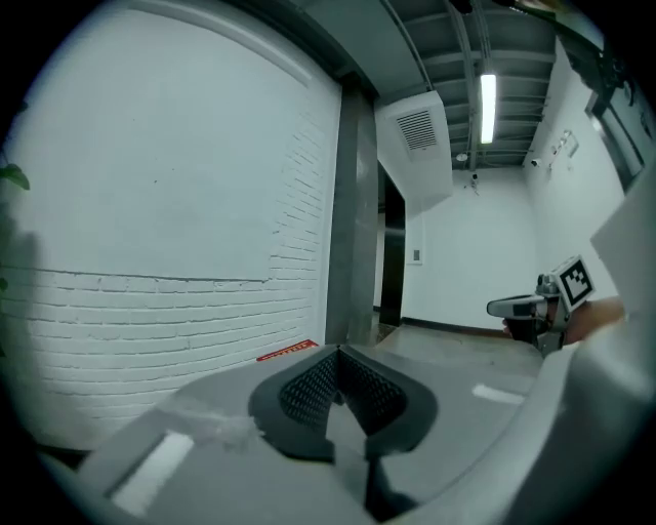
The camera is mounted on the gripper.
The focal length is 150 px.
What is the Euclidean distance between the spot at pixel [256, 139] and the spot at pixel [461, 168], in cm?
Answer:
362.2
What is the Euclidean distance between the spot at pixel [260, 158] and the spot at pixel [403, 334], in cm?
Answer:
285.9
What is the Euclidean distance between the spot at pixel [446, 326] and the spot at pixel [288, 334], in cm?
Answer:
294.7
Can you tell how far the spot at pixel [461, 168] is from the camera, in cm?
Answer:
225.1
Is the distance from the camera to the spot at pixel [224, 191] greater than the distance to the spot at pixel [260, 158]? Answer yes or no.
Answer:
no
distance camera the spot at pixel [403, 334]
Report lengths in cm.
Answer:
232.1
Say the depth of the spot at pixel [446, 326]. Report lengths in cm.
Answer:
240.6
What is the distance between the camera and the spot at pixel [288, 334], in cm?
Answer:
89.0
